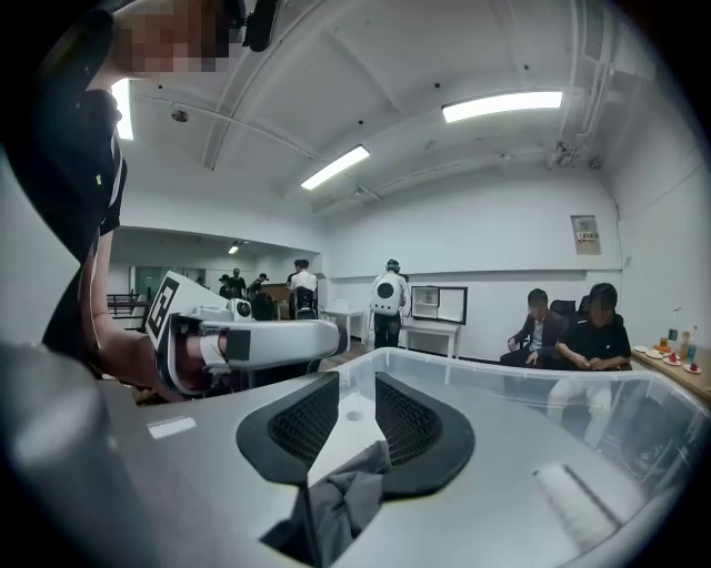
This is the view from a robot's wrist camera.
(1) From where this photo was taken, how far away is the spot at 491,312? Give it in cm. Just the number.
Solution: 210
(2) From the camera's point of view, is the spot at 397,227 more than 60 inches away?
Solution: yes
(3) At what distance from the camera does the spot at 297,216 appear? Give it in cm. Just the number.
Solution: 359
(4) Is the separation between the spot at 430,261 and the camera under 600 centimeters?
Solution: yes
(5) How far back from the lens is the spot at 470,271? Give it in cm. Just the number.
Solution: 226
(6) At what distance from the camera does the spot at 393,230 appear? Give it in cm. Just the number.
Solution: 304
